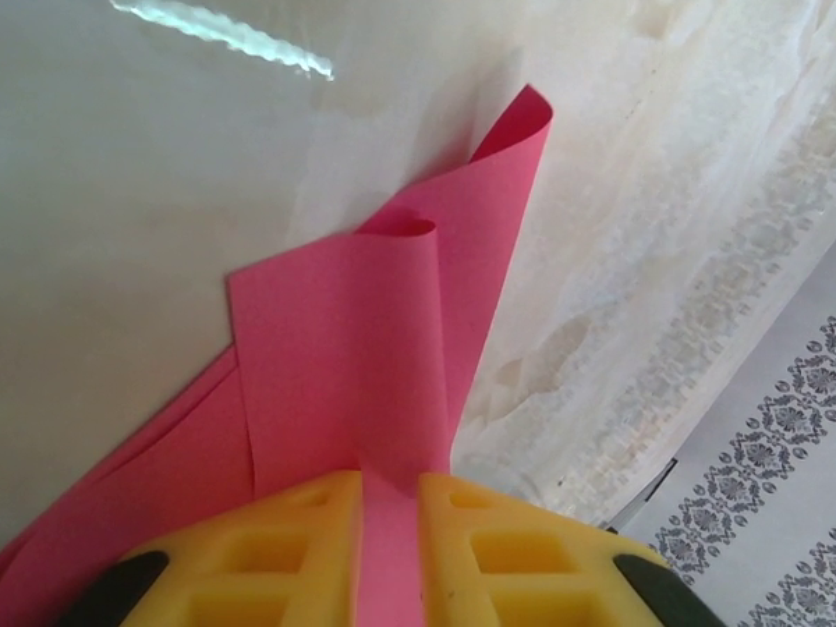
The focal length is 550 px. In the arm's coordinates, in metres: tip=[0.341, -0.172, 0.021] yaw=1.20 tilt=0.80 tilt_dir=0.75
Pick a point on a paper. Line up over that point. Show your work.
Paper: at (346, 372)
Spot straight below the gripper: (390, 497)
Error right in the picture ~ -0.004 m
Error up in the picture ~ 0.033 m
Picture right, in the arm's axes = (cos(yaw), sin(yaw)) = (cos(1.20), sin(1.20)) = (0.362, 0.932)
Picture up, in the arm's axes = (-sin(yaw), cos(yaw)) = (-0.932, 0.362)
Move = error right * picture right + error up * picture up = -0.004 * (0.362, 0.932) + 0.033 * (-0.932, 0.362) = (-0.032, 0.008) m
Goal = tip + move = (0.341, -0.172) + (-0.032, 0.008) = (0.309, -0.164) m
Length of the move = sqrt((-0.032)**2 + 0.008**2) = 0.033 m
Lined up before the move (within 0.02 m)? 0.033 >= 0.02, so no
